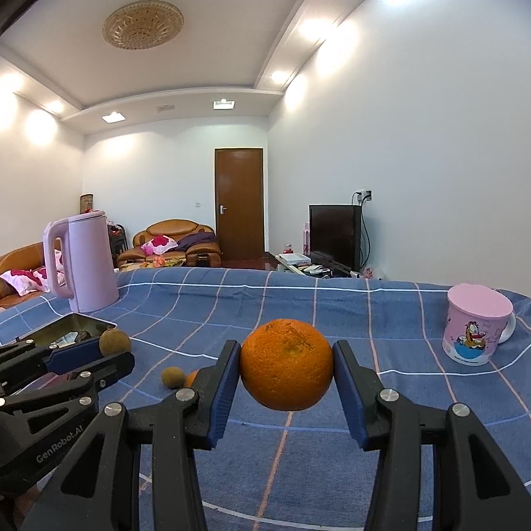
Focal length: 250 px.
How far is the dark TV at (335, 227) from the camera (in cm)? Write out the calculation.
Actual size ≈ 46.8 cm
Endpoints: (335, 204), (335, 268)
Size in pixels = 268 − 204 = 64 px
Depth = focal length × actual size ÷ size in pixels = 250 × 46.8 ÷ 64 = 182.8 cm
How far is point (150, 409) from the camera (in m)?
0.070
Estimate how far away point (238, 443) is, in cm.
17.6
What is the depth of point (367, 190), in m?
1.596
